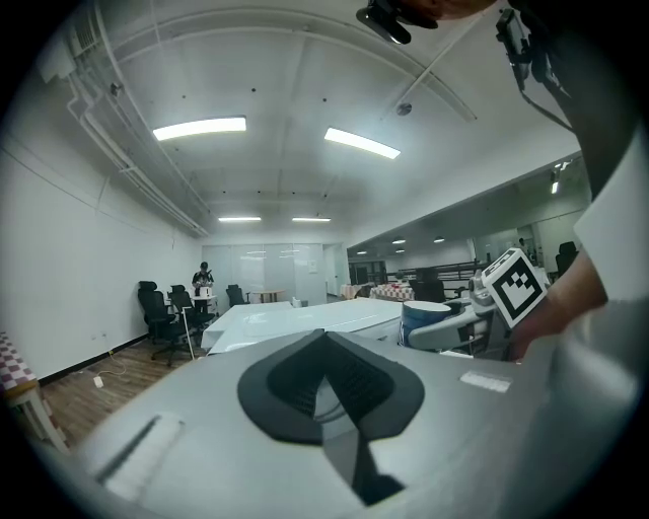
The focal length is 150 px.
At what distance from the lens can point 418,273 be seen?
6.522ft

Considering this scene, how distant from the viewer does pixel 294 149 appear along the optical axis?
2.933 meters

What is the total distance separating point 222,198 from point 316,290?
476.1cm

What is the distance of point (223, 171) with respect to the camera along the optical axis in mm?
3207

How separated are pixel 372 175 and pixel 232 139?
3662 mm

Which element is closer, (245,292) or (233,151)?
(233,151)

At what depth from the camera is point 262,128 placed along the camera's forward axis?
2233mm

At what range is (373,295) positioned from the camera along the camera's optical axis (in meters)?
3.286

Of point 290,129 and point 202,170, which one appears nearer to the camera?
point 290,129

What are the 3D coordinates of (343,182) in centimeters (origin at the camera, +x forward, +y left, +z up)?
(439.6, -57.3, 231.4)

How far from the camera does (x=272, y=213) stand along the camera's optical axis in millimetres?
5645

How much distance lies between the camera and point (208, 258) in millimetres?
4773

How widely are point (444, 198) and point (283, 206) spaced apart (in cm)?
500.5

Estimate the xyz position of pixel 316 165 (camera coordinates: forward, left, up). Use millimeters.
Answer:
(3550, 194, 2362)

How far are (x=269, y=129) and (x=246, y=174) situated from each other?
5.334ft

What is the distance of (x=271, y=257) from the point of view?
555.5 cm

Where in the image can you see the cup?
(421,316)

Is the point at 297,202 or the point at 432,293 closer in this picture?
the point at 432,293
